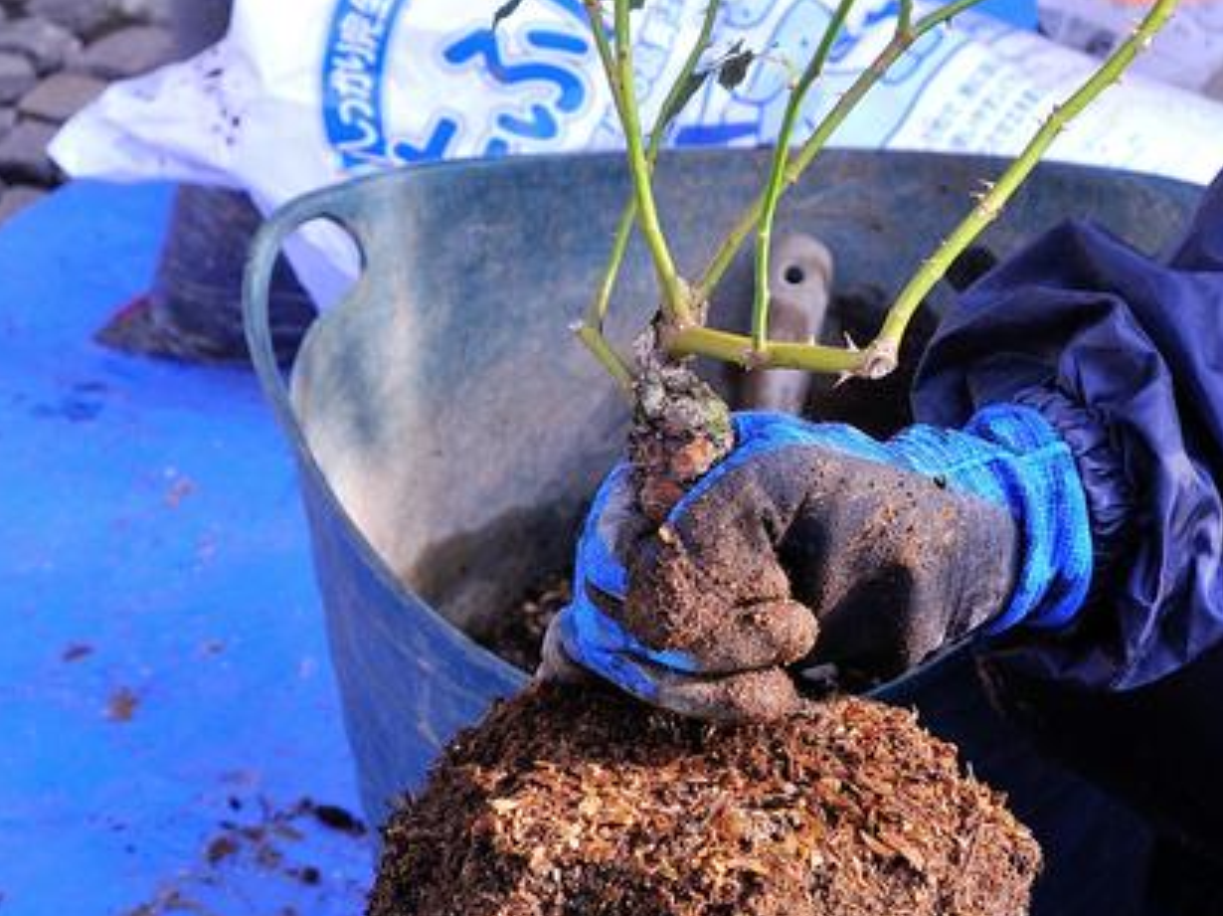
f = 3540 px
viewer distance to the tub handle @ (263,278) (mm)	1271
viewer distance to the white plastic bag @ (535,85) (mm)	1534
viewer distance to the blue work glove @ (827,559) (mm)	1017
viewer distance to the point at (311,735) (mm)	1566
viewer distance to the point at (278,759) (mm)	1551
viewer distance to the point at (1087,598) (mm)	1113
